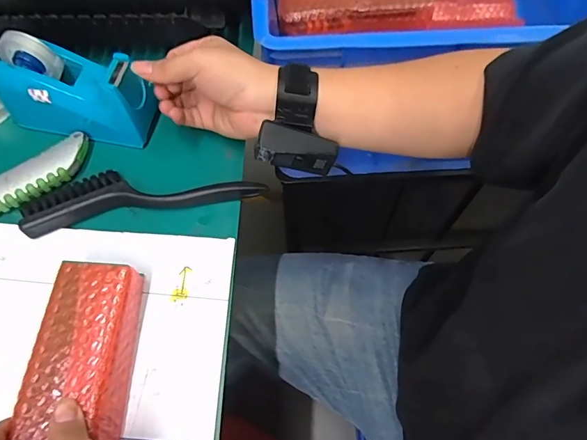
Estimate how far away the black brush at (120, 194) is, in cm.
37.8
